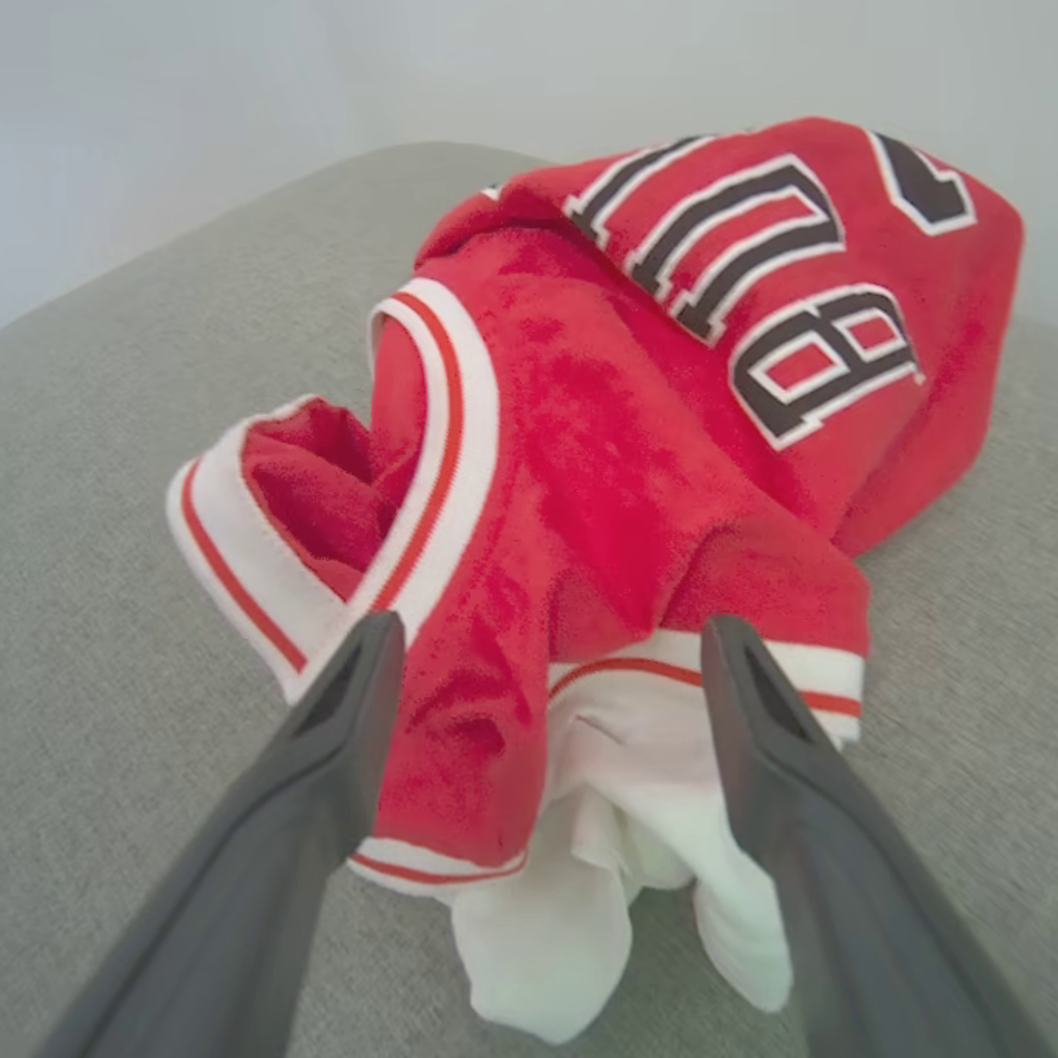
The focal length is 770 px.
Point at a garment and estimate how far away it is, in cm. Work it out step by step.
Pixel: (637, 441)
Edges: (421, 895), (695, 138)
Size in pixels = sqrt((695 - 421)^2 + (895 - 138)^2) = 805 px
Real size ≈ 17.6 cm
Depth = focal length * real size / size in pixels = 770 * 17.6 / 805 = 16.8 cm
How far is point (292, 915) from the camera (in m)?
0.072
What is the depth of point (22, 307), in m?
0.804
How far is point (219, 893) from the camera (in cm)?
6.6
